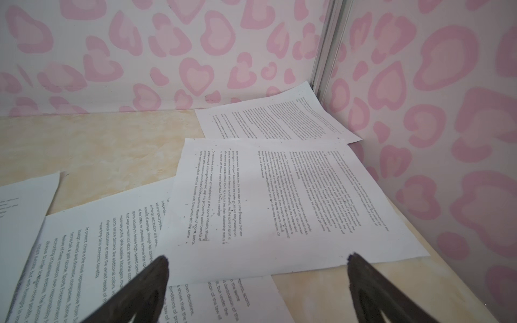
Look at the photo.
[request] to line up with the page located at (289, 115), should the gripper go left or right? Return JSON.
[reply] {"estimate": "right"}
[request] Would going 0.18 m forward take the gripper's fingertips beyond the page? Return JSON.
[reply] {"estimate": false}
